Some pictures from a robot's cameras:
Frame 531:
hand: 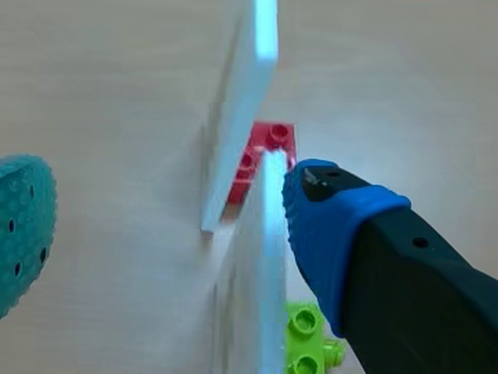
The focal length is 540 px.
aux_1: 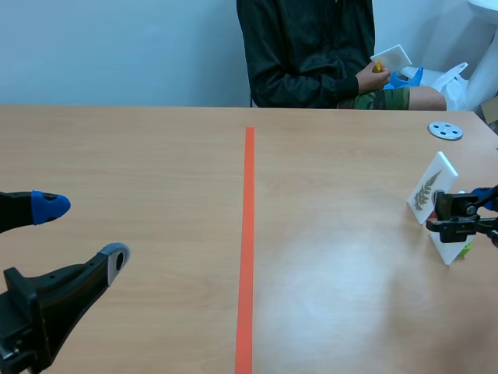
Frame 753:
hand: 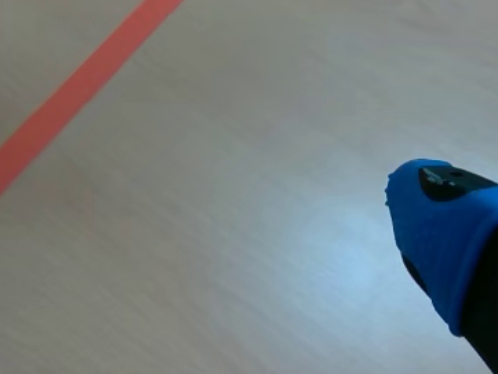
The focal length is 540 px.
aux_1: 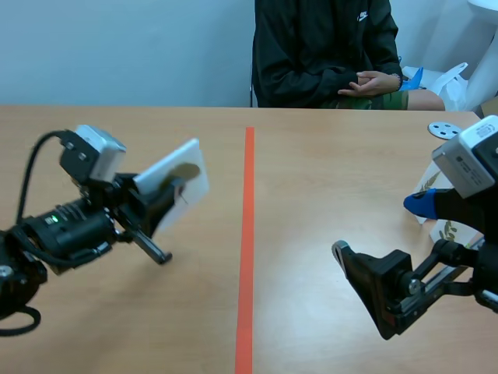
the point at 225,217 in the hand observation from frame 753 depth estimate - 30.2cm
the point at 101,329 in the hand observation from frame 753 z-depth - 27.2cm
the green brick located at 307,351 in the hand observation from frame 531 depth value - 21.6cm
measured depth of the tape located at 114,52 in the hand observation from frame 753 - 33.1cm
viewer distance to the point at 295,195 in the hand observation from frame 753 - 31.2cm
